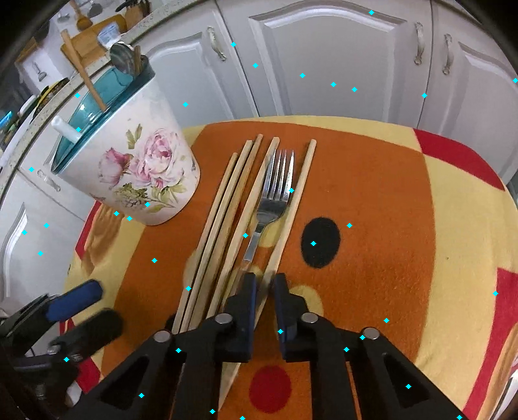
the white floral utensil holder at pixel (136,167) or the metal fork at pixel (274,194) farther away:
The metal fork
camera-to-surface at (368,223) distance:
12.8 cm
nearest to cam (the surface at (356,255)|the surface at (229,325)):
The surface at (229,325)
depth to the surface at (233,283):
13.3 cm
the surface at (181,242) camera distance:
16.4 cm
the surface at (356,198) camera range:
13.8 cm
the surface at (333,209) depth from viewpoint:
14.0 cm
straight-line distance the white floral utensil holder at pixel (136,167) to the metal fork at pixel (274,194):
10.8 cm
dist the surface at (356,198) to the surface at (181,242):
14.9 cm
